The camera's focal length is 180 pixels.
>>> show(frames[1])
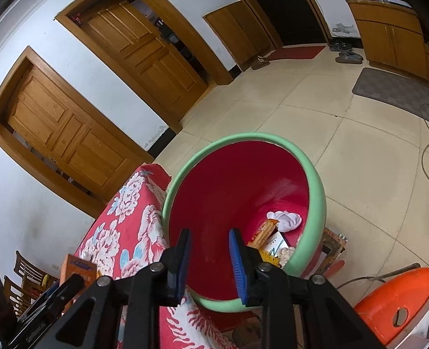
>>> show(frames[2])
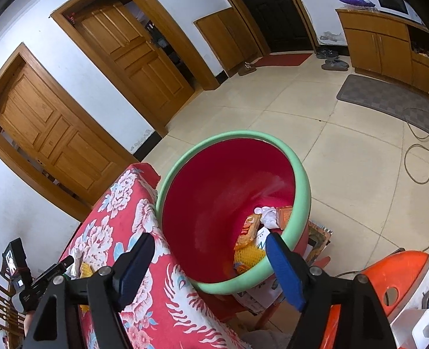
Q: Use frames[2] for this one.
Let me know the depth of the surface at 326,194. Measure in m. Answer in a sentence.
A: The surface at 326,194 appears at a camera distance of 0.67 m.
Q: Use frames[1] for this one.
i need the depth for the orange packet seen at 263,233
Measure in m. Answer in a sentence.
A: By my estimate, the orange packet seen at 263,233 is 0.37 m from the camera.
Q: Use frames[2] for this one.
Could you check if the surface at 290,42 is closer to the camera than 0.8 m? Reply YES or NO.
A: NO
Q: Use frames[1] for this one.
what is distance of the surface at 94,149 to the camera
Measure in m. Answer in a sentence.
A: The range from the camera to the surface at 94,149 is 1.70 m.
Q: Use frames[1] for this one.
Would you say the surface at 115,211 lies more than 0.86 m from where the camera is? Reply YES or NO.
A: NO
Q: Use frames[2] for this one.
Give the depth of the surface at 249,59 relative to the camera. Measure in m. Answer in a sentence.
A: From where the picture was taken, the surface at 249,59 is about 2.15 m away.
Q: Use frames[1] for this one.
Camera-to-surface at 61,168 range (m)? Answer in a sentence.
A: The estimated depth of the surface at 61,168 from the camera is 1.58 m.
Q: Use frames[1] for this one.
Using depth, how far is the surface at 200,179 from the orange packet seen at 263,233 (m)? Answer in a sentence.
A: The 3D distance between the surface at 200,179 and the orange packet seen at 263,233 comes to 0.18 m.
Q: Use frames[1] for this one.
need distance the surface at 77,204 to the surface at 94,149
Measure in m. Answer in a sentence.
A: The surface at 77,204 and the surface at 94,149 are 0.65 m apart.
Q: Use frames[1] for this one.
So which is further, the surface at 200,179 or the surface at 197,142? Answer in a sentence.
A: From the camera's viewpoint, the farther of the surface at 200,179 and the surface at 197,142 is the surface at 197,142.
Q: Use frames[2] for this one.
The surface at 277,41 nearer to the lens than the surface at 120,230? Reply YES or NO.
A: NO
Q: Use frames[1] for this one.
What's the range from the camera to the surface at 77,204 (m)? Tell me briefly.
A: The surface at 77,204 is at a depth of 1.53 m.
